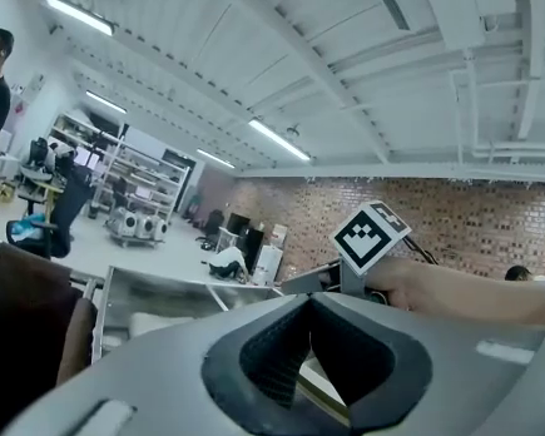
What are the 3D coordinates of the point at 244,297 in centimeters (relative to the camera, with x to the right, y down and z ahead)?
(-7.8, 21.8, 51.4)

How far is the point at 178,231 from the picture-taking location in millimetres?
5638

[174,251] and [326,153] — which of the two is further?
[174,251]

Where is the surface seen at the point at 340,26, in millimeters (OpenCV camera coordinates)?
(495, -1521, 992)

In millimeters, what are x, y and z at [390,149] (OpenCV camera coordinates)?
(1789, -1018, 2414)

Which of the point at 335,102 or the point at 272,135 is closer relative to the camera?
the point at 335,102

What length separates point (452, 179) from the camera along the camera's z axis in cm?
168.7

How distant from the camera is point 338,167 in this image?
10.284ft

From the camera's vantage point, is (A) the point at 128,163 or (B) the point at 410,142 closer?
(B) the point at 410,142

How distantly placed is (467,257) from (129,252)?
4.66m

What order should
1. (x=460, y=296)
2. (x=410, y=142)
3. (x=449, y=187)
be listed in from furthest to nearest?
(x=410, y=142), (x=449, y=187), (x=460, y=296)

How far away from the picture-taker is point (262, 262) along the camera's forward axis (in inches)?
134.45

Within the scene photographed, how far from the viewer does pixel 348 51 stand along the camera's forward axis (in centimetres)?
120.0

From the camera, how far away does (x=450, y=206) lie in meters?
1.67

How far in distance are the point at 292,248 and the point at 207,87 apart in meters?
3.05

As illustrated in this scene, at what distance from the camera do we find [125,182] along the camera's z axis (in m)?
3.27

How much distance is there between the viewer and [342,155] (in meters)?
3.18

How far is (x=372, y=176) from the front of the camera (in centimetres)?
260.8

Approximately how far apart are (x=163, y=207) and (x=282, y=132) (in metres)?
3.59

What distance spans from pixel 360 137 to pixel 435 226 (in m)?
1.62

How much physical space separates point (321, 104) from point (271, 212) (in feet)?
8.67

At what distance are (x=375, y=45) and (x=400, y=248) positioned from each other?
7.442 ft

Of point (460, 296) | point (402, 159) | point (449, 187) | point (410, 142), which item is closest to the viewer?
point (460, 296)
